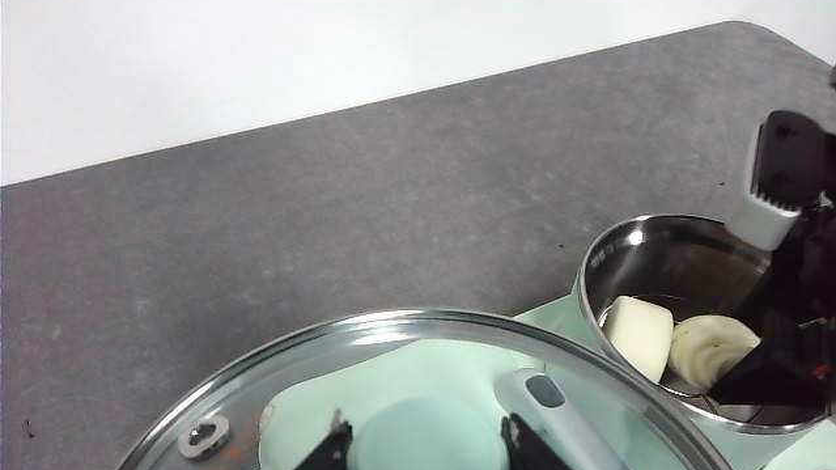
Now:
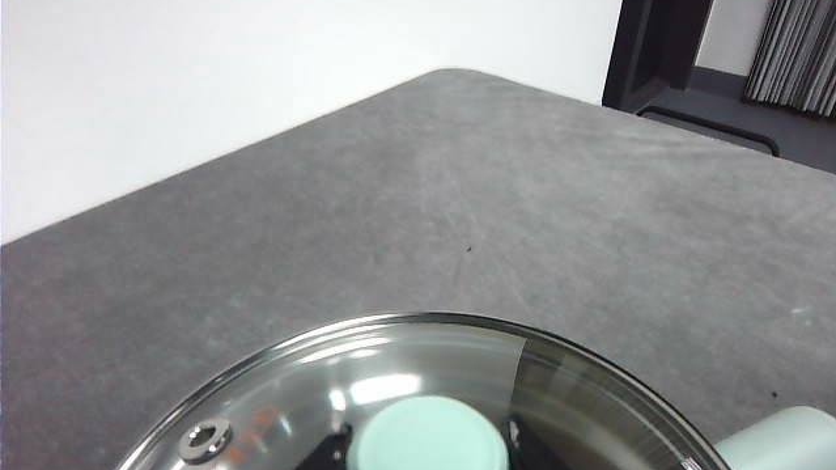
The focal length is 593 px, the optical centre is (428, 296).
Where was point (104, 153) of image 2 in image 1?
[477, 46]
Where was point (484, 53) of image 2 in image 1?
[779, 12]
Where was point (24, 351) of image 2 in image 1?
[424, 169]
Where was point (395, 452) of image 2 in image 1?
moved
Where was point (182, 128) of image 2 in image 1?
[528, 37]
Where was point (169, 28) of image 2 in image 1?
out of view
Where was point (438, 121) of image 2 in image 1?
[722, 70]
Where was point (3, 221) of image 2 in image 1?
[408, 80]
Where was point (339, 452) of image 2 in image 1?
on the gripper
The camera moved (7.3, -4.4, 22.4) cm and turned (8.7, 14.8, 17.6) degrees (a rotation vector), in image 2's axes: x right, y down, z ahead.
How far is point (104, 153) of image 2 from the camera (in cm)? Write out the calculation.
Match in image 1: (477, 46)
Lens distortion: small
Corrected for the turn = (477, 46) rotated by (-8.7, -14.8, -17.6) degrees = (263, 161)
Disparity in x = 263 − 104 = 159 px
Pixels from centre = 263 − 428 = -165 px
Depth = (focal length × move right − pixels from centre × move ahead) ÷ disparity = (593 × 7.3 − (-165) × 22.4) ÷ 159 = (4328.9 − (-3696)) ÷ 159 = 8024.9 ÷ 159 = 50.5 cm
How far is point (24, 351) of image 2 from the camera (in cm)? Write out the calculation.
Match in image 1: (424, 169)
Lens distortion: small
Corrected for the turn = (424, 169) rotated by (-8.7, -14.8, -17.6) degrees = (245, 288)
Disparity in x = 245 − 24 = 221 px
Pixels from centre = 245 − 428 = -183 px
Depth = (focal length × move right − pixels from centre × move ahead) ÷ disparity = (593 × 7.3 − (-183) × 22.4) ÷ 221 = (4328.9 − (-4099.2)) ÷ 221 = 8428.1 ÷ 221 = 38.1 cm
